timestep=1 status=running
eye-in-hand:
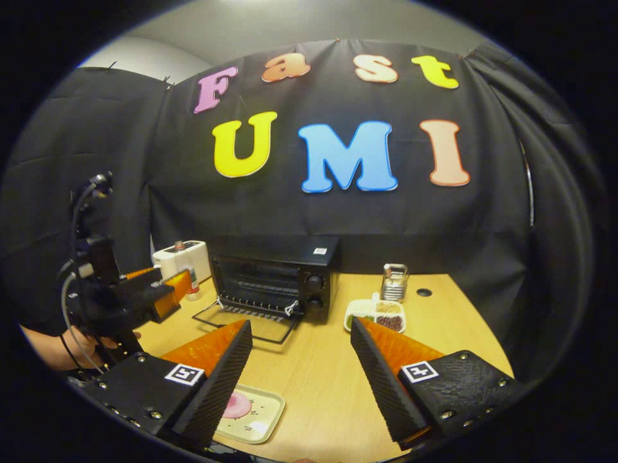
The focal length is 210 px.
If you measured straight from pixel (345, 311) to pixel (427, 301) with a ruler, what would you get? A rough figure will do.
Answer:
around 0.27 m
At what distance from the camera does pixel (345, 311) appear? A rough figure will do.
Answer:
around 0.54 m
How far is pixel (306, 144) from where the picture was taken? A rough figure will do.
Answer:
around 0.73 m
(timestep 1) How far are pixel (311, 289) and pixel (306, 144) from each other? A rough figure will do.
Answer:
around 0.60 m
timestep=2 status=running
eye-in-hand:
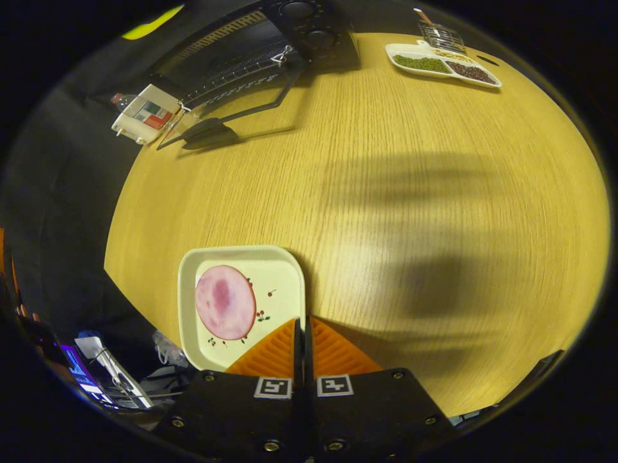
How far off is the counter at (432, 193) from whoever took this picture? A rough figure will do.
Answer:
around 0.13 m
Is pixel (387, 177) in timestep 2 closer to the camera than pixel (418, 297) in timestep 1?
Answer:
yes
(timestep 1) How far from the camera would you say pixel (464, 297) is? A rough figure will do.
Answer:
around 0.51 m
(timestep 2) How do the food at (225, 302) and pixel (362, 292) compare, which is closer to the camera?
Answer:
pixel (362, 292)
